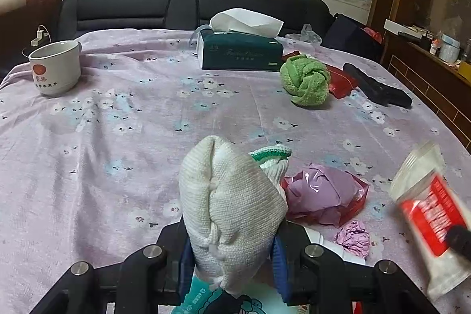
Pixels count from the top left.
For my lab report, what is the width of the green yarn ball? 0.073 metres
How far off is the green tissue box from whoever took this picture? 0.402 metres
